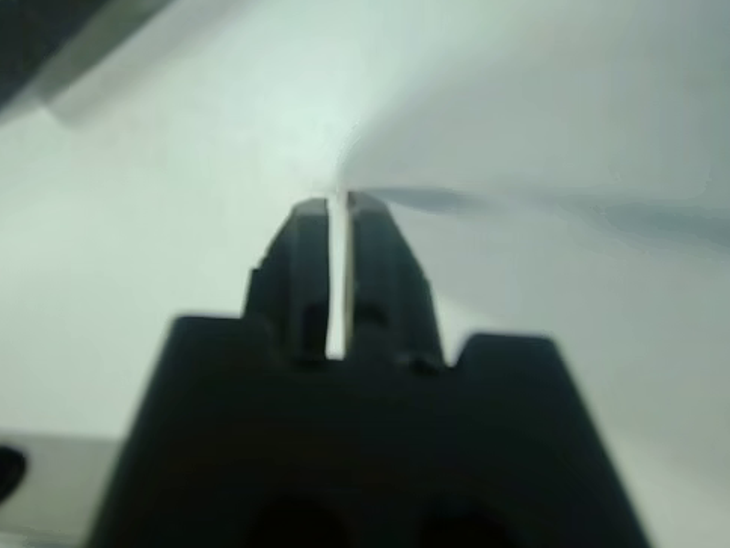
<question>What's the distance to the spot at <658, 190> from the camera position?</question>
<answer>95 mm.</answer>
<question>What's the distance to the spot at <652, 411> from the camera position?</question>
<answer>134 mm.</answer>
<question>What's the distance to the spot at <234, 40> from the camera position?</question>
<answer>103 mm.</answer>
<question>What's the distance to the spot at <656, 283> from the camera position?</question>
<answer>108 mm.</answer>
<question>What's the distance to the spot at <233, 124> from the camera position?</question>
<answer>119 mm.</answer>
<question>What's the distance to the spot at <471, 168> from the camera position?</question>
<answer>105 mm.</answer>
